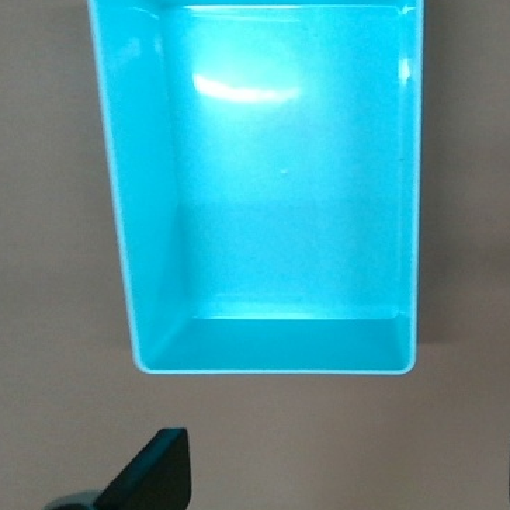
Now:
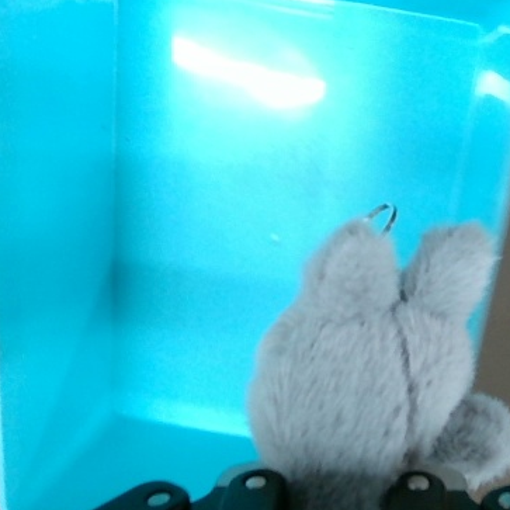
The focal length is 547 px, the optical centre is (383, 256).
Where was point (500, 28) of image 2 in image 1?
[406, 7]
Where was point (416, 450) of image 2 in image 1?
moved
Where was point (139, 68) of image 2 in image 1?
[179, 69]
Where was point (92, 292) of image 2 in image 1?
[166, 225]
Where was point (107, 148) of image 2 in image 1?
[165, 125]
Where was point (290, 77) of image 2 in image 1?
[278, 61]
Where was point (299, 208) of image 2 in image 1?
[297, 148]
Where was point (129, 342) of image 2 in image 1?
[193, 261]
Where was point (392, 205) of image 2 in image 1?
[358, 136]
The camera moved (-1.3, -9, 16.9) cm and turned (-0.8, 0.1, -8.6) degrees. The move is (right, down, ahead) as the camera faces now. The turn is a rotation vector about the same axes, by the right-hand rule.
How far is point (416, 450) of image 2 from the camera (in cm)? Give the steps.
In image 1: it moved, so can't triangulate
Depth ≈ 12.1 cm
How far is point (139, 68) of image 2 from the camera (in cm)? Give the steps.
In image 1: (179, 69)
Lens distortion: small
Corrected for the turn = (179, 69) rotated by (0.8, -0.1, 8.6) degrees = (208, 32)
Parallax in x = 208 − 139 = 69 px
Pixels from centre = 208 − 383 = -175 px
Depth = (focal length × move right − pixels from centre × move ahead) / parallax = (547 × (-1.3) − (-175) × 16.9) / 69 = (-711.1 − (-2957.5)) / 69 = 2246.4 / 69 = 32.6 cm
